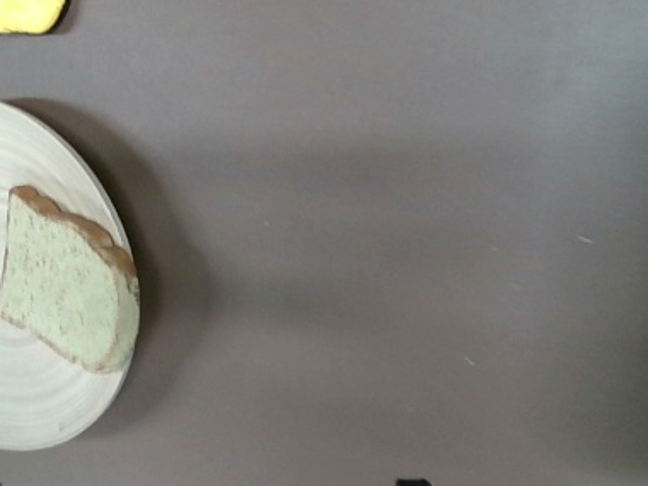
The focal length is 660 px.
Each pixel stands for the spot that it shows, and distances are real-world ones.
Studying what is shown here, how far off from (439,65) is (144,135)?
0.220 meters

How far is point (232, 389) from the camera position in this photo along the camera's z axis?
0.516 metres

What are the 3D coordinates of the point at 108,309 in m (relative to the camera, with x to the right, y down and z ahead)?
(-0.154, 0.048, 0.458)

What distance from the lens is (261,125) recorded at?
46.7 centimetres

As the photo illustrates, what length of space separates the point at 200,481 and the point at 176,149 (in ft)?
0.908

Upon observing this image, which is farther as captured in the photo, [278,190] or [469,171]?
[278,190]

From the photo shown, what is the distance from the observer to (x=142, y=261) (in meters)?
0.515

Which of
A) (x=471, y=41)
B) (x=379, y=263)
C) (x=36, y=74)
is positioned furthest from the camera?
(x=36, y=74)

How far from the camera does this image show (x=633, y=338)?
0.433 m

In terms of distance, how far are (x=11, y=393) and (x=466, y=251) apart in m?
0.399

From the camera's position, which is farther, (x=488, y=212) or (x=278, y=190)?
(x=278, y=190)

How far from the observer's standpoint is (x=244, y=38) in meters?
0.458

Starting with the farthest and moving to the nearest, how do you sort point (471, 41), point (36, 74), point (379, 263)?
point (36, 74) → point (379, 263) → point (471, 41)

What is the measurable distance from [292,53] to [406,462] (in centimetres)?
30.3

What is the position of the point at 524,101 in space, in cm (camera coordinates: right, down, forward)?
(12.1, -8.7, 42.1)

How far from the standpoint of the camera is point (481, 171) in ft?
1.429

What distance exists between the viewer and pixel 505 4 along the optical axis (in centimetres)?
41.3

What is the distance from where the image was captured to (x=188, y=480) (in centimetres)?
54.5

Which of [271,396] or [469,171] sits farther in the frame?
[271,396]

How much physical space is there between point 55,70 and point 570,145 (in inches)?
14.79

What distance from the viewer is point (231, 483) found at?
53.4 centimetres

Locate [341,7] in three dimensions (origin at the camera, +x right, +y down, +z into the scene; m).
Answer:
(0.011, -0.154, 0.437)

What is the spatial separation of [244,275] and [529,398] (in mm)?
215
